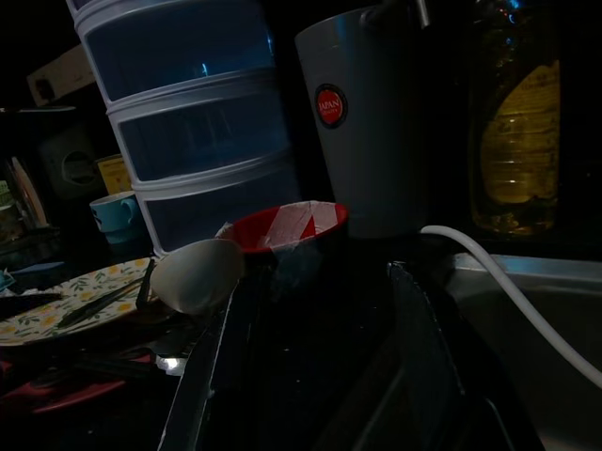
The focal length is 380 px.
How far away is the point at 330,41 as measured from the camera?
389mm

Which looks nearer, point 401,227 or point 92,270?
point 401,227

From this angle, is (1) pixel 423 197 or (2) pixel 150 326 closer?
(2) pixel 150 326

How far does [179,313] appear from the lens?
0.315 m

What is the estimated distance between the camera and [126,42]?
467mm

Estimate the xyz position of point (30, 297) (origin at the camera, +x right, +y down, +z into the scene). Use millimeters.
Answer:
(-312, 91, 435)

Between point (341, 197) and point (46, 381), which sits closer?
point (46, 381)

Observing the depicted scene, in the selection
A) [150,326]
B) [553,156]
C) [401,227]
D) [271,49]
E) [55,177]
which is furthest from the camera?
[55,177]

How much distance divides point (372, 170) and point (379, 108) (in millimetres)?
66

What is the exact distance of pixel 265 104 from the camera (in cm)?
53.4

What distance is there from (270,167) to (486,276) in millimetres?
279

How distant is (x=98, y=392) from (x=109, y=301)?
0.129 metres

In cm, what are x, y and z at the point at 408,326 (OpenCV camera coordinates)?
(2.7, 2.7, 9.3)

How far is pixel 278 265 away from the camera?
0.309 m

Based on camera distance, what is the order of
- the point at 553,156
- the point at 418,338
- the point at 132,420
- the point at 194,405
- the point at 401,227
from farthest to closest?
the point at 401,227, the point at 553,156, the point at 132,420, the point at 418,338, the point at 194,405

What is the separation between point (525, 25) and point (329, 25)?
0.588ft

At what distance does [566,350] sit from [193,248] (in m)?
0.325

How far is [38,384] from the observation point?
279 mm

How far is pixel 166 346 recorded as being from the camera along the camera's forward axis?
283 millimetres

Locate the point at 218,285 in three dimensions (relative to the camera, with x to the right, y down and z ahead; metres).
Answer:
(-0.060, 0.048, 0.273)

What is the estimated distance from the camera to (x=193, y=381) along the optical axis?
6.7cm

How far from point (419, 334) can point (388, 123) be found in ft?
1.136

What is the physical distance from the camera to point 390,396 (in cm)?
27.5
